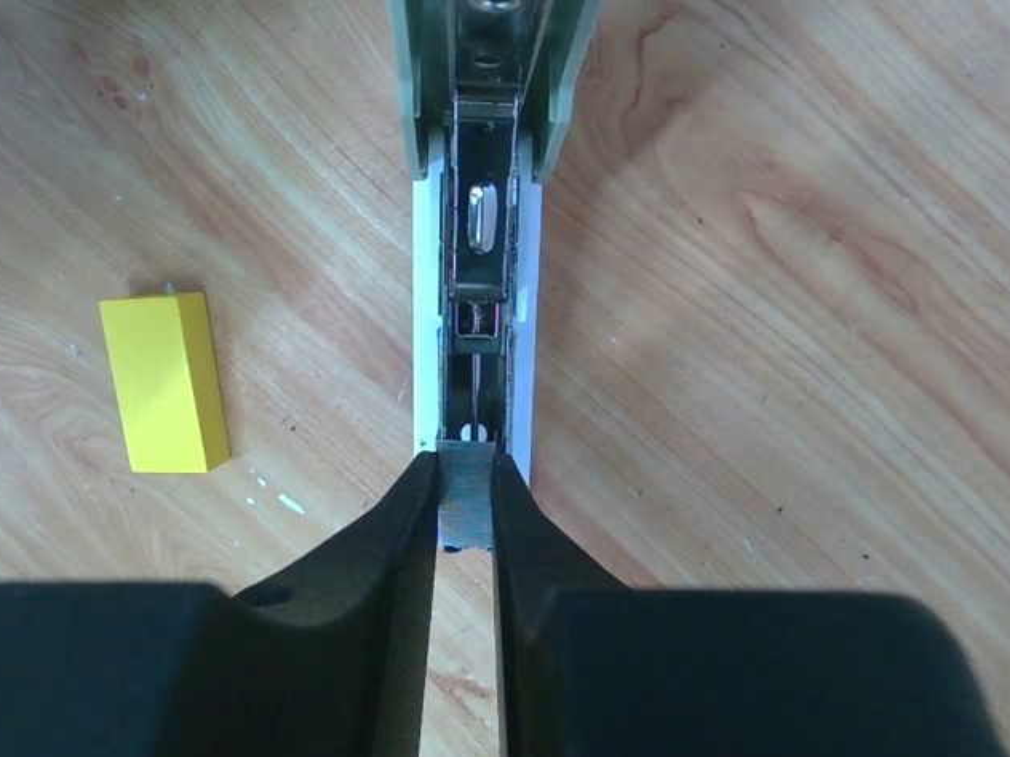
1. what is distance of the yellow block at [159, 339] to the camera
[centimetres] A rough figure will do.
18 centimetres
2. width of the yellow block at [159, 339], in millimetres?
27 millimetres
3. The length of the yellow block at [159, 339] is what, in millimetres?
49 millimetres
